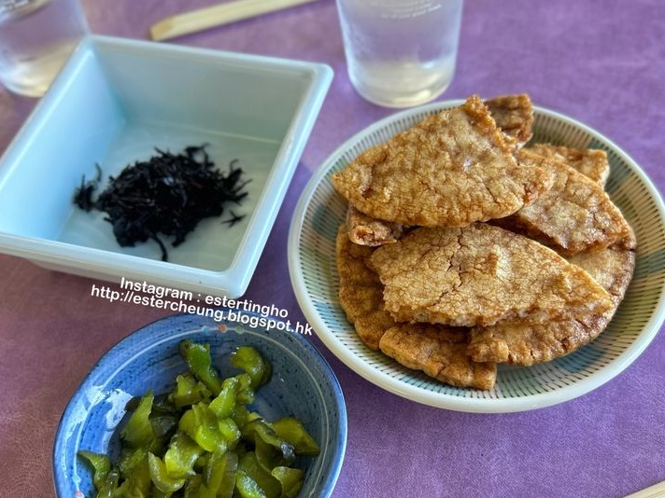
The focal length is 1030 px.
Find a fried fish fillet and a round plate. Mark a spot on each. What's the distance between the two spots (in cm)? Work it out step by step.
Fried fish fillet: at (482, 278), depth: about 34.2 cm
Round plate: at (509, 379), depth: about 34.7 cm
Difference across the image: about 3.5 cm
Depth difference = 34.7 - 34.2 = 0.5 cm
Distance = sqrt(difference across the image^2 + depth difference^2) = sqrt(3.5^2 + 0.5^2) = 3.5 cm
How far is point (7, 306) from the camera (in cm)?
40.3
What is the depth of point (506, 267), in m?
0.345
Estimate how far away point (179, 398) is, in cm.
34.9
